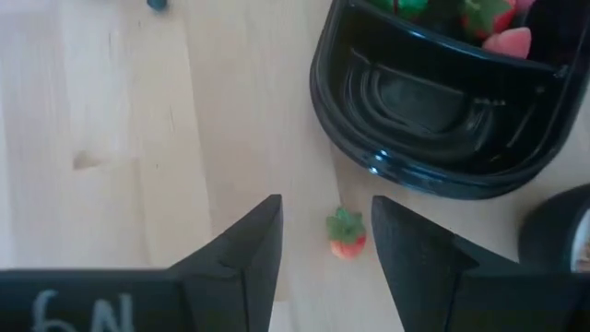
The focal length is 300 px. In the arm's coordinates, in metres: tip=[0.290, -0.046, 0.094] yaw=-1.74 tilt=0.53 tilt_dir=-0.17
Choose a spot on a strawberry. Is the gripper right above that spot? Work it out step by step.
Strawberry: at (347, 231)
Spot straight below the gripper: (310, 218)
Gap right in the image ≈ 0.023 m
Gap up in the image ≈ -0.008 m
Image right, in the arm's axes = (cos(yaw), sin(yaw)) = (cos(-1.74), sin(-1.74)) = (-0.168, -0.986)
Image up, in the arm's axes = (-sin(yaw), cos(yaw)) = (0.986, -0.168)
Move = gap right · image right + gap up · image up = 0.023 · (-0.168, -0.986) + (-0.008) · (0.986, -0.168) = (-0.012, -0.021) m
Target = tip + move = (0.290, -0.046) + (-0.012, -0.021) = (0.278, -0.067) m
Length of the move = √((-0.012)² + (-0.021)²) = 0.024 m
Lined up (within 0.02 m)? 0.024 ≥ 0.02, so no
